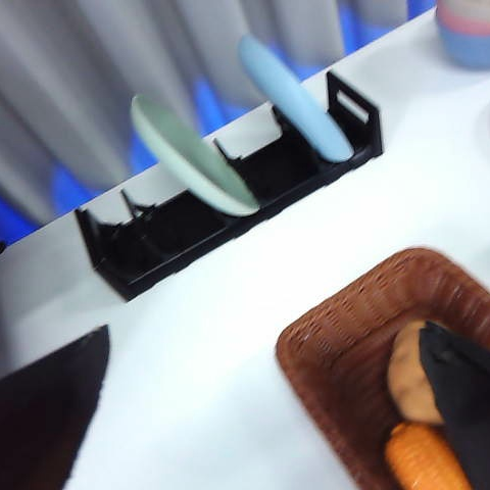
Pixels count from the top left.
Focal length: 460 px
gripper lateral delta to the corn @ (427, 458) - right by 12.5 cm
fingertips → the basket @ (330, 346) - 35.8 cm
the potato @ (409, 373) fingertip range - 30.2 cm
